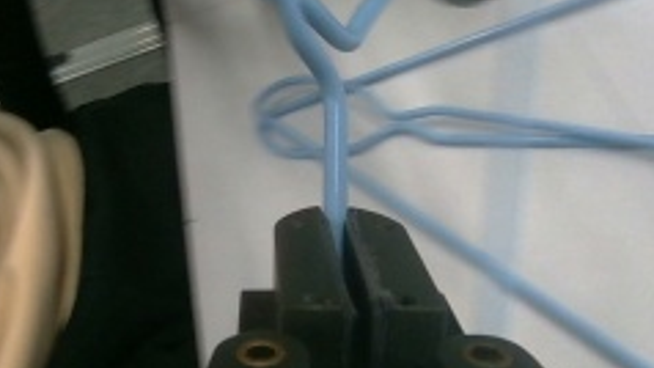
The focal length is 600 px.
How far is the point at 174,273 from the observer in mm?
364

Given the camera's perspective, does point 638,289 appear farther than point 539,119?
No

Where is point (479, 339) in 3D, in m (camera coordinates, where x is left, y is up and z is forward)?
(-0.019, -0.019, 0.075)

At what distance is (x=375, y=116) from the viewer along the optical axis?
11.64 inches

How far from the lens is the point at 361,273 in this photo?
8.5 centimetres

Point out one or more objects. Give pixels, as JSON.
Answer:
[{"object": "blue wire hanger", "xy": [333, 141]}]

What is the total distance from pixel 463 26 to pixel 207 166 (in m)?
0.15

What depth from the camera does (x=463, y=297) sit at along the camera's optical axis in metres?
0.24

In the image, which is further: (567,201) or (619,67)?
(619,67)

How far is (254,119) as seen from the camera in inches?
12.21

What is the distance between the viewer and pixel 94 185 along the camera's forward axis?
0.40 meters

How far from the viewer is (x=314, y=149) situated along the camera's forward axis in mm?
290

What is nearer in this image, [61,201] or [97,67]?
[61,201]

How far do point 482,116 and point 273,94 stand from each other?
0.11 meters

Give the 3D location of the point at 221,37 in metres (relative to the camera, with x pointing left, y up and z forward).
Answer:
(0.062, 0.085, 0.350)

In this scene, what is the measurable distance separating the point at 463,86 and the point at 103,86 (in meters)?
1.16

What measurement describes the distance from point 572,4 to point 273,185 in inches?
6.79

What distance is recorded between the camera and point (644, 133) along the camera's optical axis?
0.26 meters
